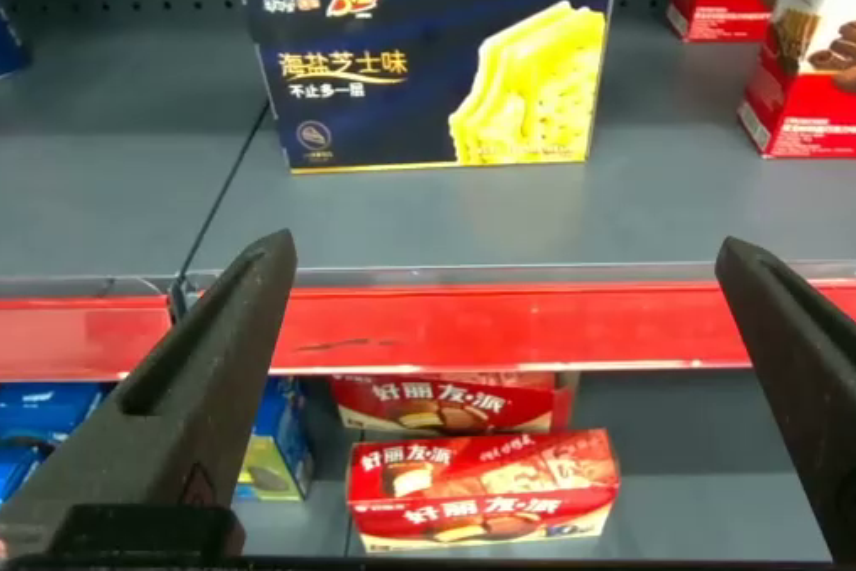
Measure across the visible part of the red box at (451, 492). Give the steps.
True span: about 24.2 cm
Edges: (347, 499), (618, 482)
Span in the image = sqrt((618 - 347)^2 + (499 - 482)^2) = 272 px
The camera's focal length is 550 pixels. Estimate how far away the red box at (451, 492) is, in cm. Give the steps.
Depth = focal length * true span / span in the image = 550 * 24.2 / 272 = 48.9 cm
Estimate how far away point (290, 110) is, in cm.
27.3
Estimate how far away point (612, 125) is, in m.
0.332
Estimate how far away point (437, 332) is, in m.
0.243
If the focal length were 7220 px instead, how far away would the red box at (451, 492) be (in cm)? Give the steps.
Depth = focal length * true span / span in the image = 7220 * 24.2 / 272 = 642.4 cm
